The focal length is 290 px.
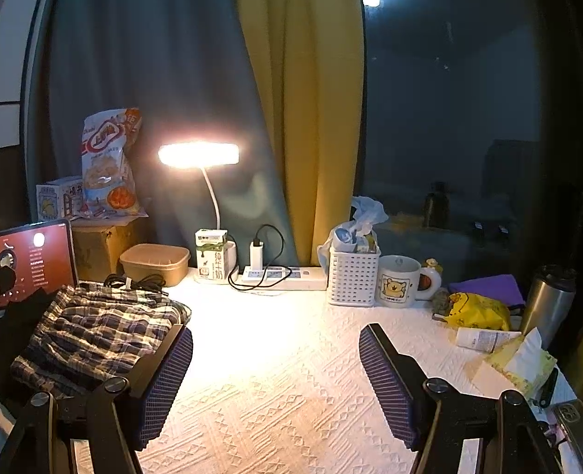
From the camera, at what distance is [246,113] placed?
0.483 meters

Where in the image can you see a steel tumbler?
(550, 299)

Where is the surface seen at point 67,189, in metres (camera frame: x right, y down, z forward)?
(-0.548, -0.126, 0.541)

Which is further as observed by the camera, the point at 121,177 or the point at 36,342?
the point at 121,177

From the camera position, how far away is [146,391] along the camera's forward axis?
0.219 ft

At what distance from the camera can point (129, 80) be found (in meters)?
0.537

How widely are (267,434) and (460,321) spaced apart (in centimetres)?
35.6

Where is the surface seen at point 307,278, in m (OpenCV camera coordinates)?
(0.033, 0.088, 0.606)

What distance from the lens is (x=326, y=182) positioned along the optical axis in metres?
0.543

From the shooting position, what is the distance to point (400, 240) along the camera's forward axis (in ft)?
2.252

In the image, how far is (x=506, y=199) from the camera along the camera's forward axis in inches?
26.49

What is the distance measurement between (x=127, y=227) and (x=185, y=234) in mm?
148

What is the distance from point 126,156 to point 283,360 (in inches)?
23.00

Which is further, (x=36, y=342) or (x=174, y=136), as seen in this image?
(x=174, y=136)

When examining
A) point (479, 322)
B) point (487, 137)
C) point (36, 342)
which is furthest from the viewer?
point (487, 137)

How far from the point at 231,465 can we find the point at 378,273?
0.423m

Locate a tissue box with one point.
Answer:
(516, 365)

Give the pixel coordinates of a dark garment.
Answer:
(5,337)

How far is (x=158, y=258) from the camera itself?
59.6 cm

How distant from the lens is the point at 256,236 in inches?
24.80
